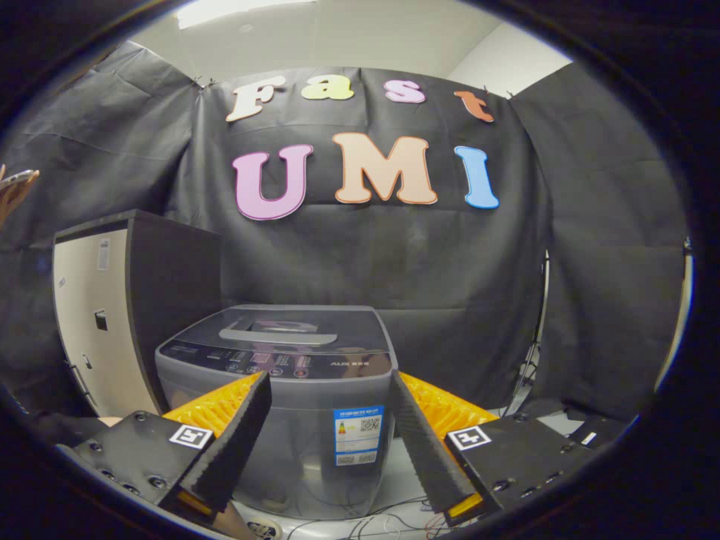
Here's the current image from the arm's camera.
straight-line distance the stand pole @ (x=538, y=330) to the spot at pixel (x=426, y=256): 703 millimetres.
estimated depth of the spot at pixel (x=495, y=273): 774 millimetres.
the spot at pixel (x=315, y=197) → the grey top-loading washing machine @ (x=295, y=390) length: 637 millimetres.
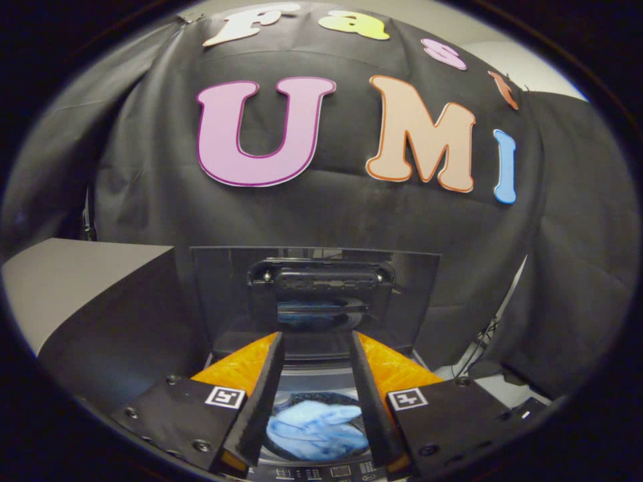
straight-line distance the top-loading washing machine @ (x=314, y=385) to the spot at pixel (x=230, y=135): 529 millimetres.
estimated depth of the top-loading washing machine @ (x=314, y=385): 252 millimetres.
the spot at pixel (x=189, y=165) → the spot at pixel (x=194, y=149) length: 41 millimetres.
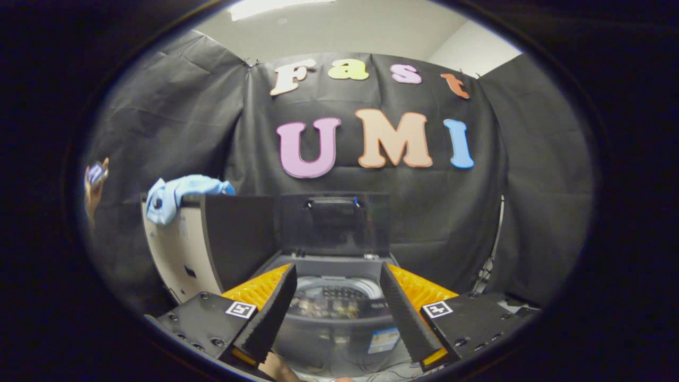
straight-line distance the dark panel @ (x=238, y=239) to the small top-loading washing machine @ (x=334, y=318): 275 millimetres.
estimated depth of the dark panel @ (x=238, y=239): 329 millimetres.
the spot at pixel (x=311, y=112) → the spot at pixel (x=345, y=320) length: 851 millimetres.
